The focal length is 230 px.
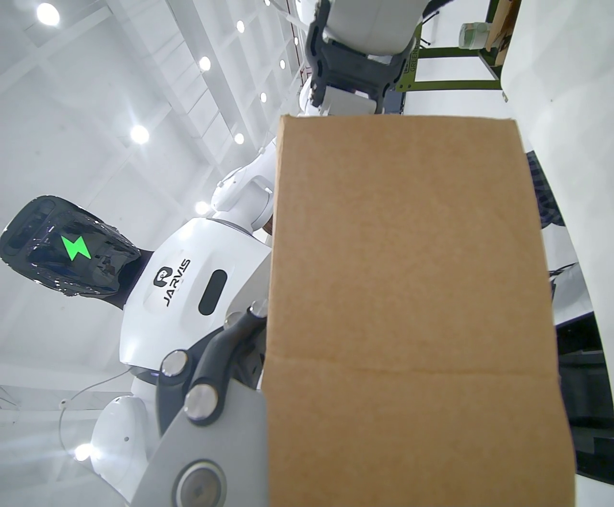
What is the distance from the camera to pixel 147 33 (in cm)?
331.5

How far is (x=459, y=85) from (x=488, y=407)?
0.985m

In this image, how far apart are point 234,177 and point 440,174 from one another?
1.578ft

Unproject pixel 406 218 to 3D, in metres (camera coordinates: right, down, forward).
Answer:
(0.030, -0.007, 0.063)

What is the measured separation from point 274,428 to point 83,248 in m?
0.523

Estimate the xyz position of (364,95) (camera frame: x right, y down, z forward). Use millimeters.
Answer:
(31, -72, 108)

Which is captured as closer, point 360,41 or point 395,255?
point 395,255

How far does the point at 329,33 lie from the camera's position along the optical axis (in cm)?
9.2

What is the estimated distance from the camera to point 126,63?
3423mm

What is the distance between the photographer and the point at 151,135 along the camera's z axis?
12.583ft

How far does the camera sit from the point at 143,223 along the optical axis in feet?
12.764

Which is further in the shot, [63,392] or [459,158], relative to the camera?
[63,392]

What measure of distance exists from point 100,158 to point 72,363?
3.229 metres

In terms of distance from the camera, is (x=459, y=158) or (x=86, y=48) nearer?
(x=459, y=158)

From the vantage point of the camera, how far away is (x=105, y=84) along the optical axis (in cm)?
327.5

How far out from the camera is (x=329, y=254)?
2.45 inches

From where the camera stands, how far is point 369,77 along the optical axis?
0.335ft
